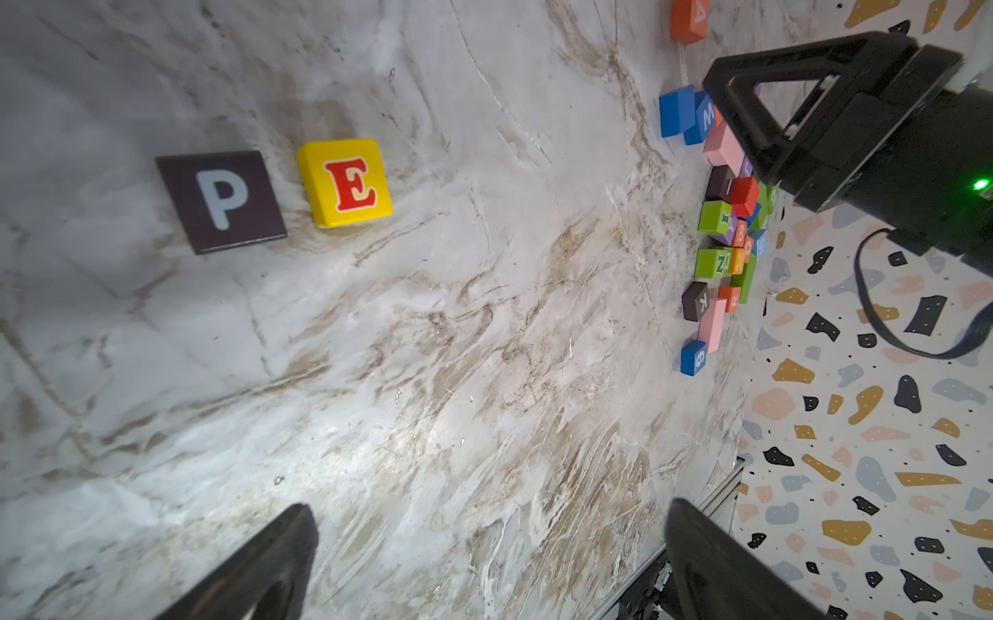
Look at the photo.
Let me know whether the block near (343, 171) exceeds 2 centimeters in width.
yes
